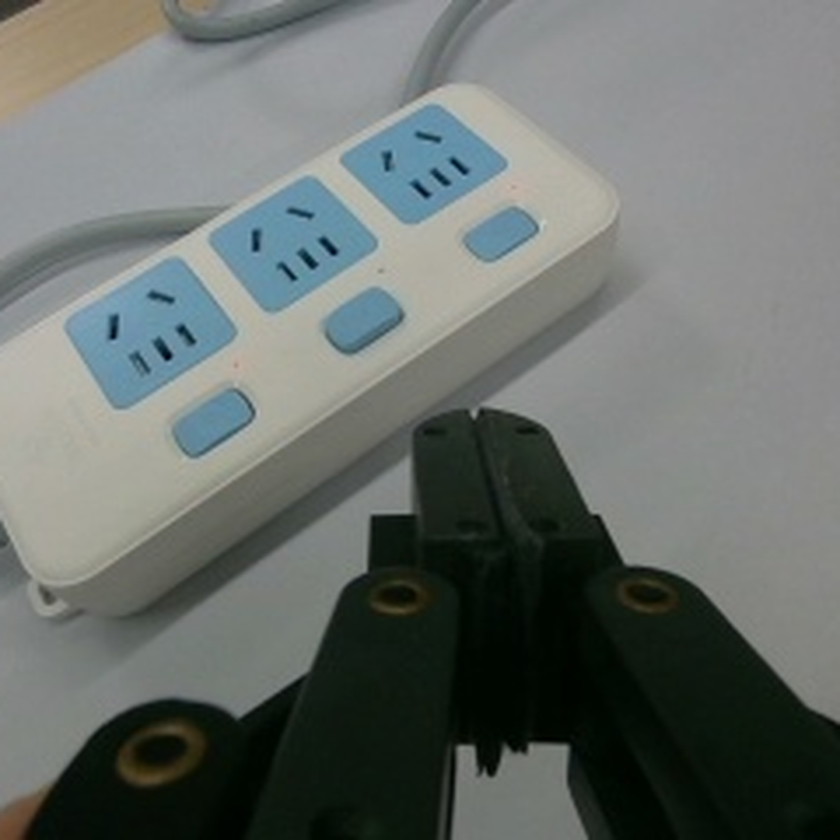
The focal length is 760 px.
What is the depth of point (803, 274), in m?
0.214
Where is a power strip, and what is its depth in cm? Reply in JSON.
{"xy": [183, 400], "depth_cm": 17.6}
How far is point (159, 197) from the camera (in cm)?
25.1
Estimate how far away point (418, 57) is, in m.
0.254
